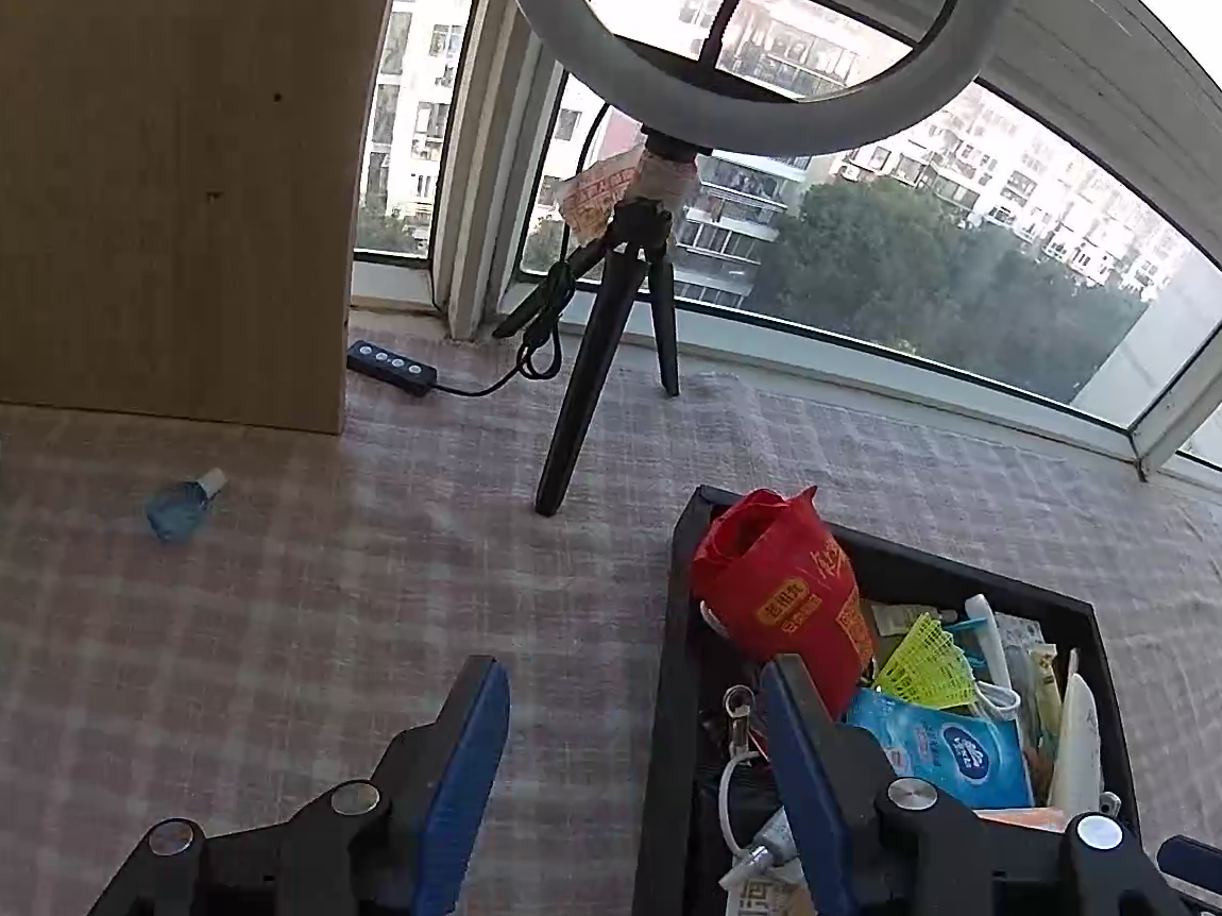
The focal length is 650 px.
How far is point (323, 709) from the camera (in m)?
0.278
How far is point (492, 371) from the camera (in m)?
0.453
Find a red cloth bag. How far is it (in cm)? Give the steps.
Location: (768, 566)
Endpoints: (727, 510), (861, 672)
Span in pixels = √((861 - 727)² + (672 - 510)²) = 210 px
True span ≈ 10.8 cm
Depth = focal length · true span / span in pixels = 650 · 10.8 / 210 = 33.4 cm
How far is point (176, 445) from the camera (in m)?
0.335
